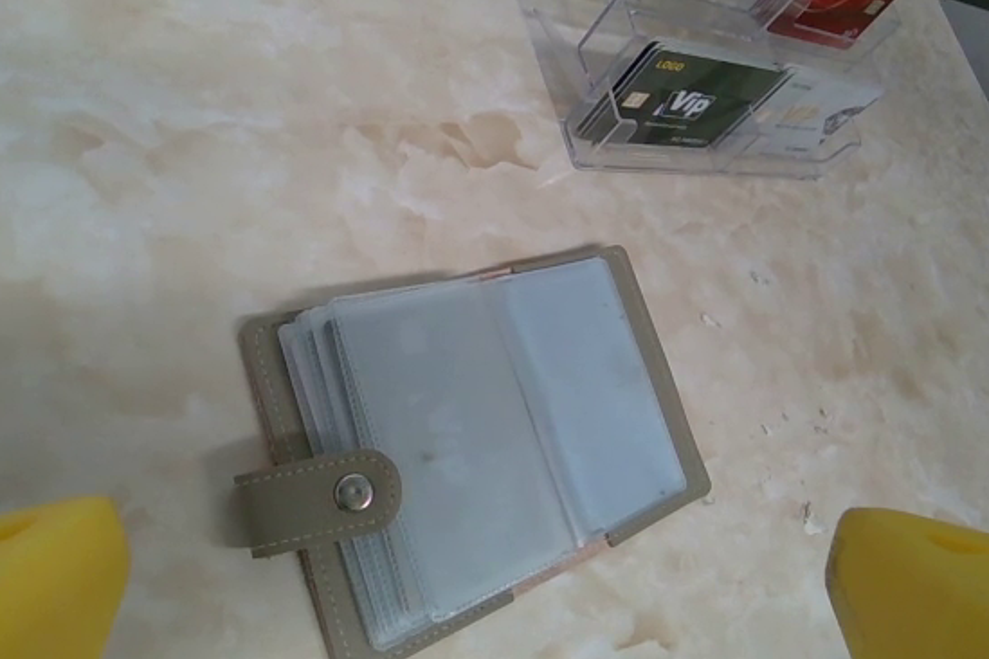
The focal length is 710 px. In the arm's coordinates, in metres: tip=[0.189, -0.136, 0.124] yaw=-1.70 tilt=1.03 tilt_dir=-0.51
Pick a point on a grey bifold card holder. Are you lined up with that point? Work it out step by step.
Grey bifold card holder: at (478, 431)
Spot straight below the gripper: (240, 581)
Error right in the image ≈ 0.065 m
Error up in the image ≈ 0.047 m
Image right, in the arm's axes = (cos(yaw), sin(yaw)) = (cos(-1.70), sin(-1.70)) = (-0.129, -0.992)
Image up, in the arm's axes = (-sin(yaw), cos(yaw)) = (0.992, -0.129)
Move = error right · image right + error up · image up = 0.065 · (-0.129, -0.992) + 0.047 · (0.992, -0.129) = (0.038, -0.071) m
New position = tip + move = (0.189, -0.136) + (0.038, -0.071) = (0.227, -0.207) m
Length of the move = √(0.038² + (-0.071)²) = 0.081 m
Lined up (within 0.02 m)? 0.081 ≥ 0.02, so no
